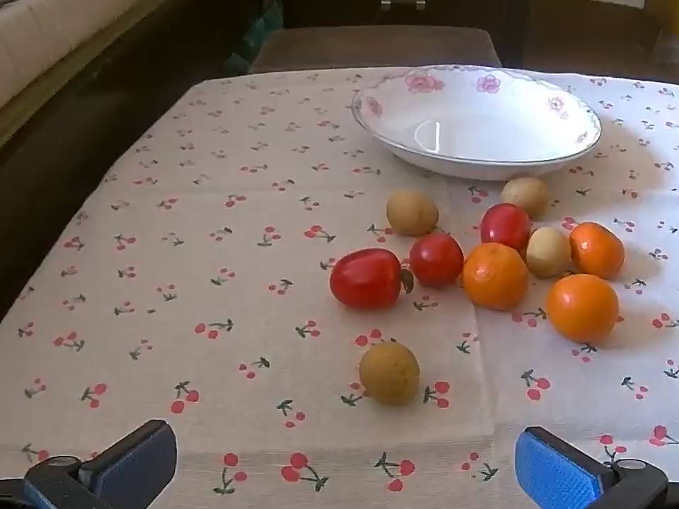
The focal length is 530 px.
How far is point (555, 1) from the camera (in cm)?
124.2
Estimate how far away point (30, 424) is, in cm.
22.0
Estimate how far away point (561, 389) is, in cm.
23.1
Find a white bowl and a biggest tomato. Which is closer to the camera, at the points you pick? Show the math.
White bowl: pixel (466, 122), depth ≈ 40.9 cm
Biggest tomato: pixel (369, 279), depth ≈ 25.7 cm
Compare the depths: 25.7 < 40.9
Answer: biggest tomato
